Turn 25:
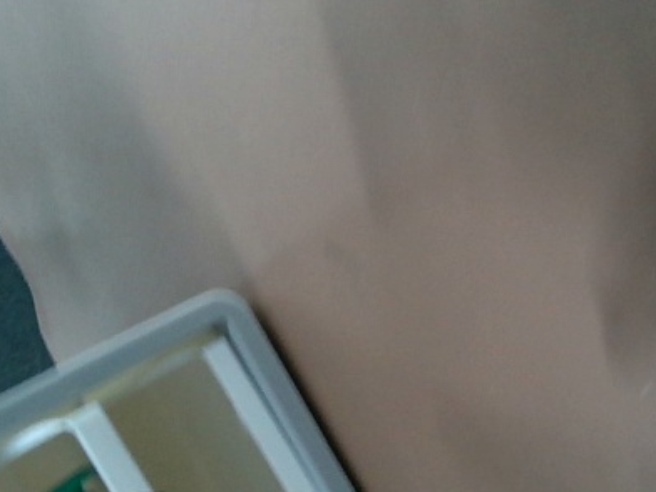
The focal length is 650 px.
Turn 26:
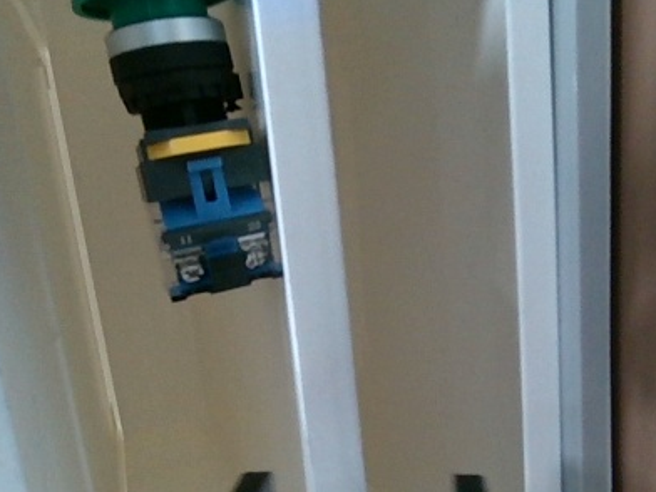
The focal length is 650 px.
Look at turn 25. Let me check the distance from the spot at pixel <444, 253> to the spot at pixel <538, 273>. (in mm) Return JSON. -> {"estimate_mm": 35}
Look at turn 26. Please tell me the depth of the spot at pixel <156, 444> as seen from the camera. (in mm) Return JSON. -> {"estimate_mm": 490}
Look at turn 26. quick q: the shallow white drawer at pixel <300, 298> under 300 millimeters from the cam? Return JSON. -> {"estimate": true}
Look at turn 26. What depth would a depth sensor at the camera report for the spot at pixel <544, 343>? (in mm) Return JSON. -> {"estimate_mm": 171}
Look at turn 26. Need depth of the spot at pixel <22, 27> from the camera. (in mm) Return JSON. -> {"estimate_mm": 323}
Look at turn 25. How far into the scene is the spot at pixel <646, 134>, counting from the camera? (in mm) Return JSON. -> {"estimate_mm": 142}
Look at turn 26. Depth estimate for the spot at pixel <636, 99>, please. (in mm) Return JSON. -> {"estimate_mm": 159}
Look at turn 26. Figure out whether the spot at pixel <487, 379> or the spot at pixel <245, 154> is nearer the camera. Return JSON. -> {"estimate": "spot at pixel <245, 154>"}
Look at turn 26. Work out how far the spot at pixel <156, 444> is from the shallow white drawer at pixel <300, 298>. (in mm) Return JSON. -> {"estimate_mm": 406}
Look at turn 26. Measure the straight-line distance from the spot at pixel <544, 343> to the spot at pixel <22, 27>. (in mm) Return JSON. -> {"estimate_mm": 281}
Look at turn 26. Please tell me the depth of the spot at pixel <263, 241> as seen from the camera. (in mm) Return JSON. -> {"estimate_mm": 169}
